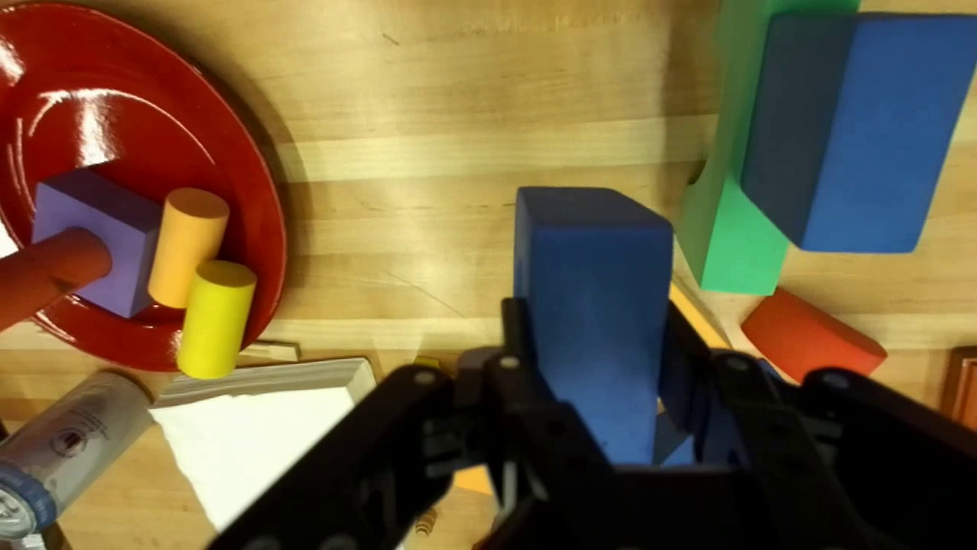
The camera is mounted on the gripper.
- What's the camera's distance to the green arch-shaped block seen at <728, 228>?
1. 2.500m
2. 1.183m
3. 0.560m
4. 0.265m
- 4
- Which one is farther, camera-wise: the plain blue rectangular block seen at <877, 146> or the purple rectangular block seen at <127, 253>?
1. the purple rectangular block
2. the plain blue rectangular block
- 1
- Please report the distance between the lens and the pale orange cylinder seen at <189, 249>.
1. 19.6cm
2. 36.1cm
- 2
